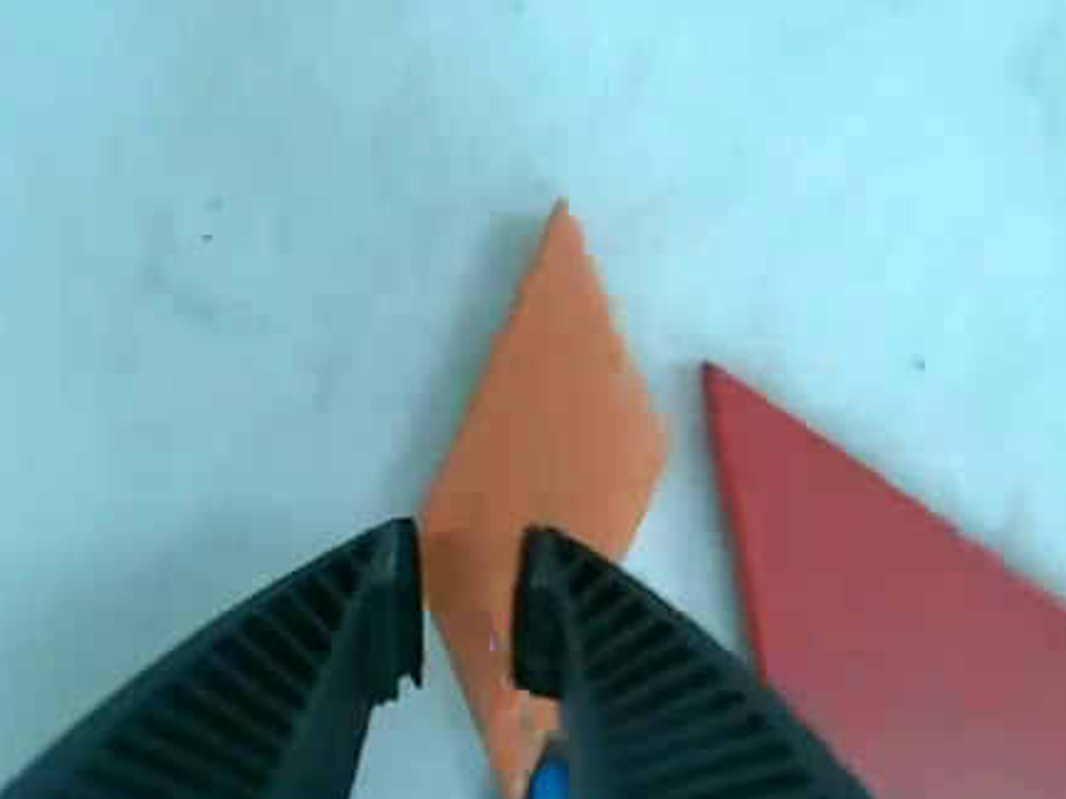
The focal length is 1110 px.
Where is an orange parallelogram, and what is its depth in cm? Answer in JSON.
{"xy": [550, 401], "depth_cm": 14.6}
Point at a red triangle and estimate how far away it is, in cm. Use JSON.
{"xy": [921, 646], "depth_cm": 13.5}
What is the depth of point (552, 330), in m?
0.14
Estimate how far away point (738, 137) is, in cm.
14.2
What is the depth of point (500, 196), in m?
0.15
